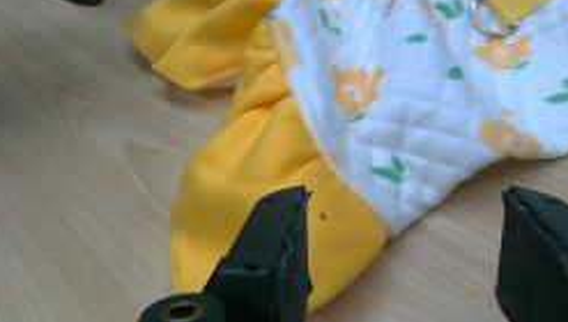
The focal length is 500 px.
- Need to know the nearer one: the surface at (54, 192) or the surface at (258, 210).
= surface at (258, 210)
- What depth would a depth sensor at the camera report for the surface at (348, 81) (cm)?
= 20.0
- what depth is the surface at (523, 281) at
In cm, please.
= 8.2
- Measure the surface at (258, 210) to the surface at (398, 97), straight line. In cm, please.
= 10.7
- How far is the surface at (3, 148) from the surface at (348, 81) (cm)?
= 17.2
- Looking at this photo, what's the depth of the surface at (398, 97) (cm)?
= 18.4
